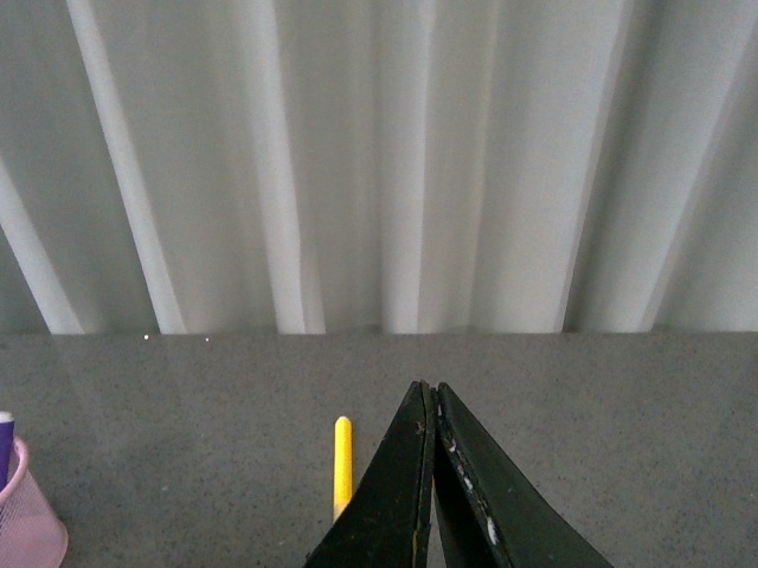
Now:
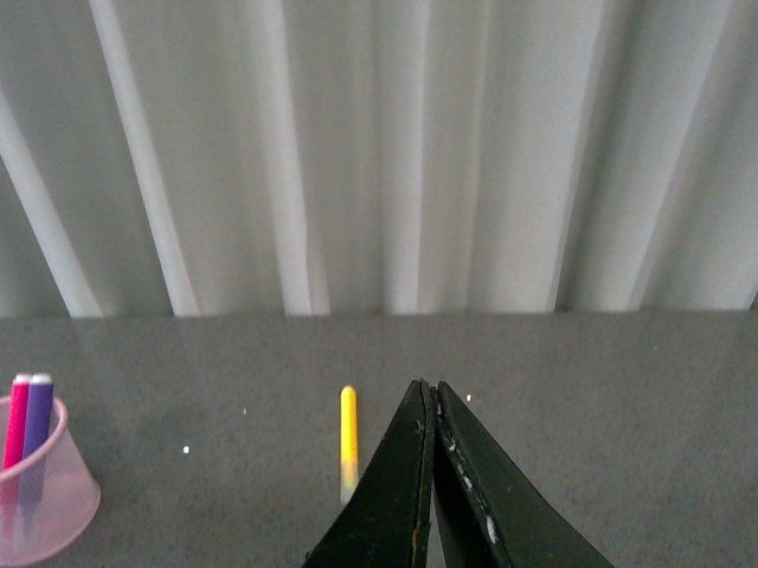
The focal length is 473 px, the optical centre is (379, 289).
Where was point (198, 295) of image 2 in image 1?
[185, 311]
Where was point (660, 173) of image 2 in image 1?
[677, 188]
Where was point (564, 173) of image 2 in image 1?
[575, 187]
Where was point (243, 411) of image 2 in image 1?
[229, 443]
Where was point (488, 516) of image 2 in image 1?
on the gripper
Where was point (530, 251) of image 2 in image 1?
[537, 268]
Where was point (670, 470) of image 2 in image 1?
[694, 515]
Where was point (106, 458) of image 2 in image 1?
[77, 497]
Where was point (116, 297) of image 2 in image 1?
[98, 313]
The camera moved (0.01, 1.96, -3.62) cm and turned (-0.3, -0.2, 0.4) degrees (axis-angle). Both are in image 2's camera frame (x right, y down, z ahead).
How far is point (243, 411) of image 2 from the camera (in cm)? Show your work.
Same point in image 1: (229, 443)
Lens distortion: small
With the camera's turn undone = (229, 443) rotated by (0.3, 0.2, -0.4) degrees = (232, 441)
Disparity in y = 441 - 411 = 30 px
Pixels from centre = 441 - 289 = 152 px
Depth = (focal length * move down - pixels from centre * move ahead) / disparity = (473 * 1.96 - 152 * (-3.62)) / 30 = (927.08 - (-550.24)) / 30 = 1477.32 / 30 = 49.2 cm
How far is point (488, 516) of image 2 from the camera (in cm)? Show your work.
Same point in image 1: it moves with the camera, so can't triangulate
Depth ~ 6.3 cm
